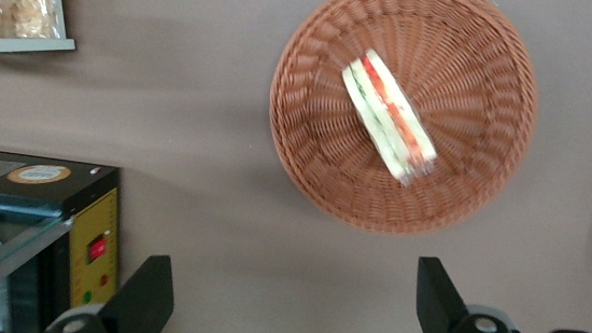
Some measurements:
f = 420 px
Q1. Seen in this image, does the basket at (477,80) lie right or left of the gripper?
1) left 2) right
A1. 2

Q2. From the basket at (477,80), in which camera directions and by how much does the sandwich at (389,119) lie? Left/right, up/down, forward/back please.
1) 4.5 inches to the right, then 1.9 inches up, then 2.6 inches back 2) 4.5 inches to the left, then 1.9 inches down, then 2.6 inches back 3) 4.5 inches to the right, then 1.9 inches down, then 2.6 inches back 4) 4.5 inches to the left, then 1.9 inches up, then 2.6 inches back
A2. 2

